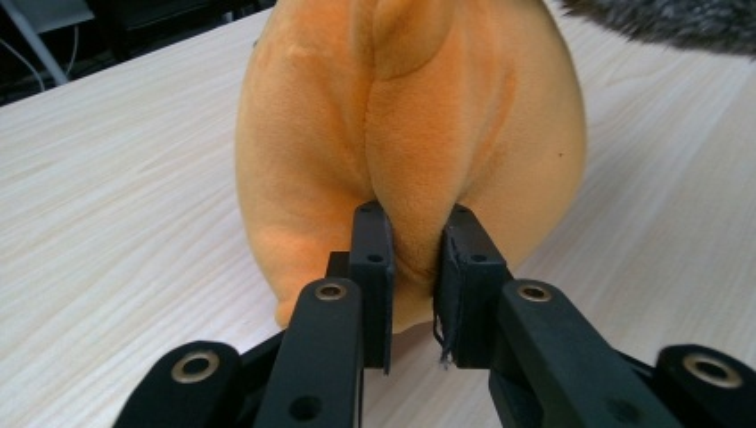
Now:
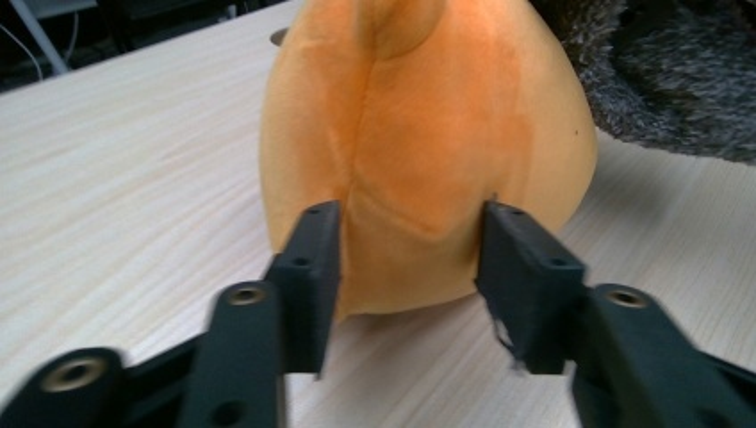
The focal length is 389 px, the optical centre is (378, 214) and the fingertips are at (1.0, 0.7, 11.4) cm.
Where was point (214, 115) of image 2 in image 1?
[196, 124]
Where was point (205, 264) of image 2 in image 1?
[179, 276]
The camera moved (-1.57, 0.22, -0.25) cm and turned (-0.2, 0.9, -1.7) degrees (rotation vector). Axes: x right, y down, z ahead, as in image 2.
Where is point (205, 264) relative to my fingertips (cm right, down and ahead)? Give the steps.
In image 1: (179, 276)
Lens distortion: small
With the camera's turn undone = (179, 276) rotated by (0.2, -0.9, 1.7) degrees = (170, 269)
Shift in x = 170 - 205 = -35 px
Pixels from centre = 170 - 378 = -208 px
Depth = (focal length · move right - pixels from centre · move ahead) / shift = (389 · (-1.57) - (-208) · (-0.25)) / (-35) = (-610.73 - 52) / (-35) = -662.73 / (-35) = 18.9 cm
Right of the camera = (x - centre x) · depth / focal length = (205 - 378) · 18.9 / 389 = -8.4 cm
Down from the camera = (y - centre y) · depth / focal length = (264 - 214) · 18.9 / 389 = 2.4 cm
Offset = (right, down, depth) - fingertips = (-8.4, 2.4, 18.9) - (1.0, 0.7, 11.4) = (-9.4, 1.7, 7.5) cm
Between the fingers? no
